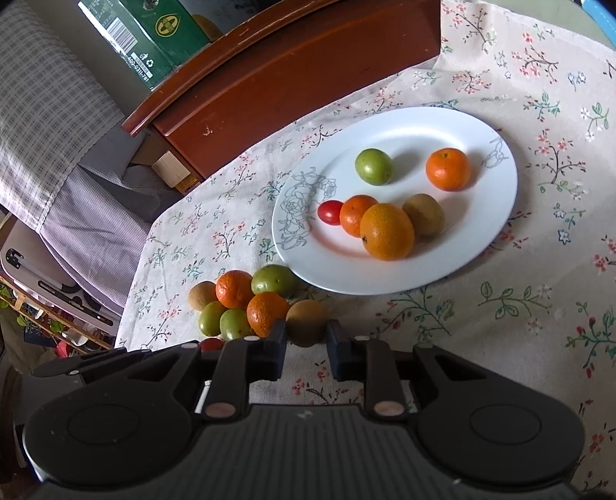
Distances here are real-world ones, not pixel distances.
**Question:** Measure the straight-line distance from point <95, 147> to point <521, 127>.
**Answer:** 703 mm.

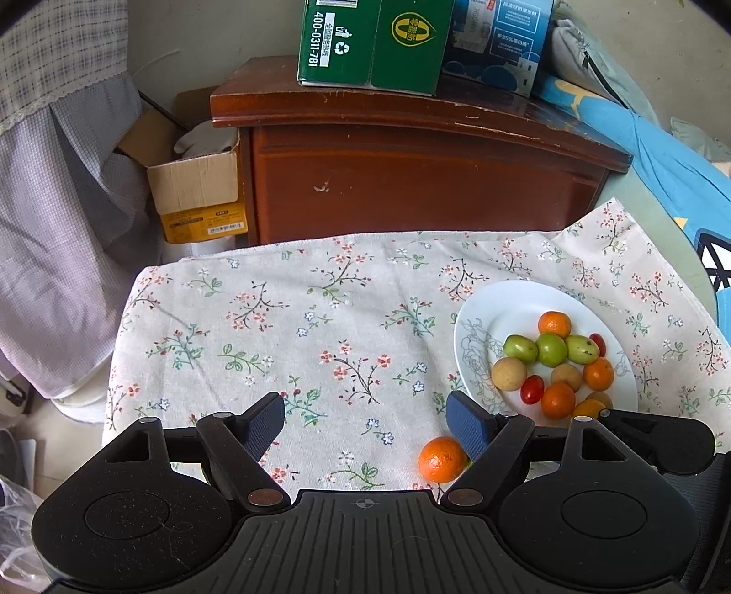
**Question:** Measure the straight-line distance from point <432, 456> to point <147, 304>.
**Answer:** 273 mm.

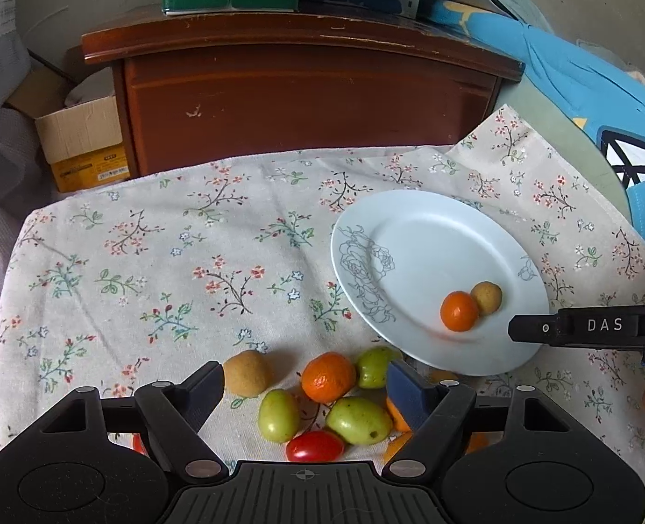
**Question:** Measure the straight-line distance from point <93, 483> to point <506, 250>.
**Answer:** 355 mm.

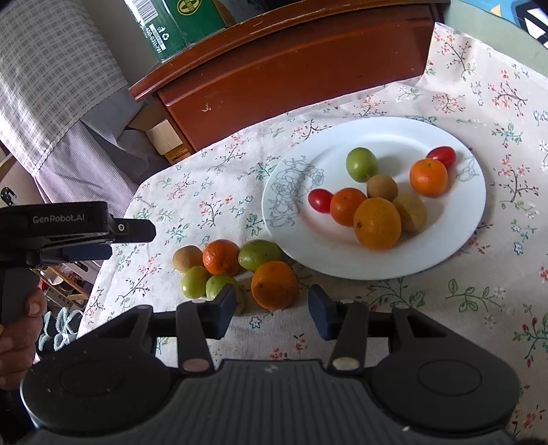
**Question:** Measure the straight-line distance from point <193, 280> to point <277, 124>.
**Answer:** 250 mm.

